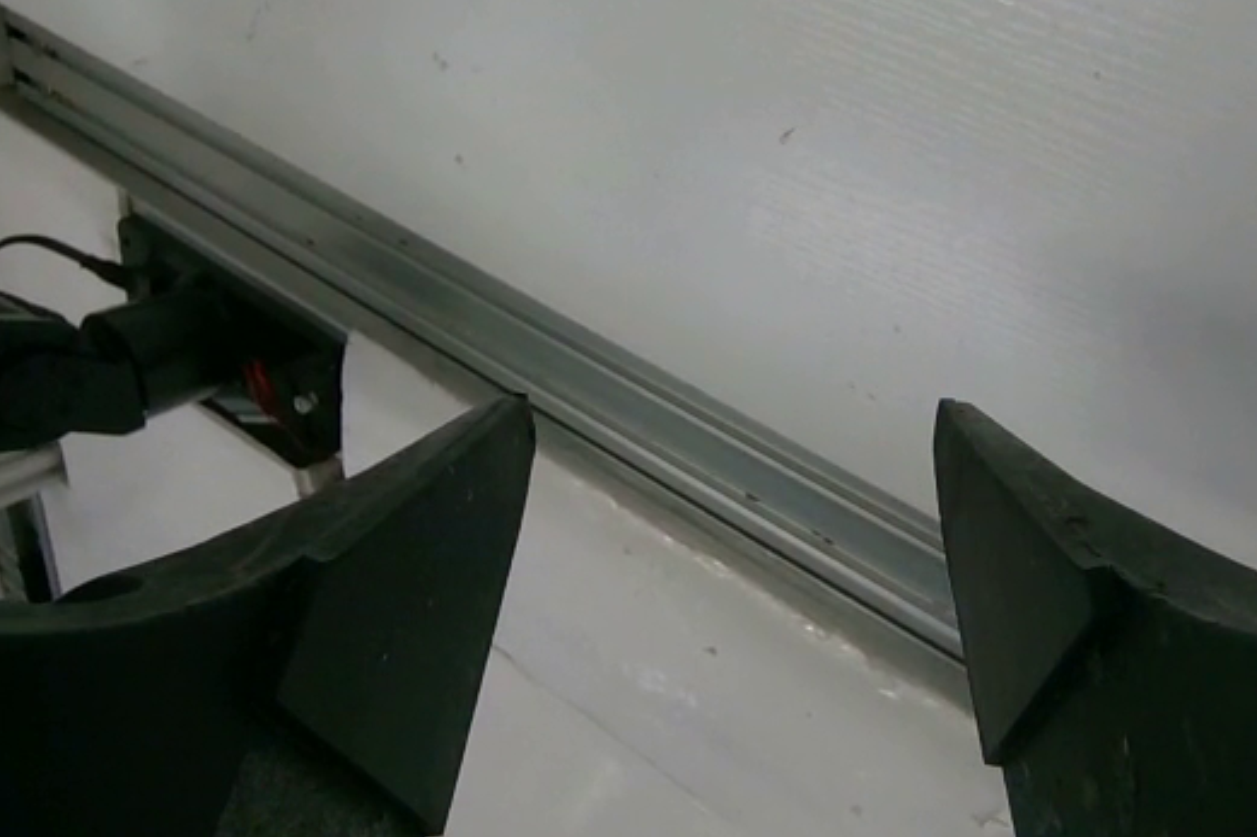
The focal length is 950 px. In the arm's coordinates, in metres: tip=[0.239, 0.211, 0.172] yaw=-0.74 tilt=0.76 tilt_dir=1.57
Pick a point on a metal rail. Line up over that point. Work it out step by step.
Metal rail: pixel (295, 235)
Spot straight below the gripper: (1039, 216)
Error right in the image ≈ -0.384 m
Error up in the image ≈ -0.064 m
Image right, in the arm's axes = (cos(yaw), sin(yaw)) = (cos(-0.74), sin(-0.74)) = (0.738, -0.674)
Image up, in the arm's axes = (-sin(yaw), cos(yaw)) = (0.674, 0.738)
Move = error right × image right + error up × image up = -0.384 × (0.738, -0.674) + (-0.064) × (0.674, 0.738) = (-0.327, 0.212) m
New position = tip + move = (0.239, 0.211) + (-0.327, 0.212) = (-0.088, 0.423) m
Length of the move = √((-0.327)² + 0.212²) = 0.390 m
Lined up before moving (within 0.02 m)? 0.390 ≥ 0.02, so no
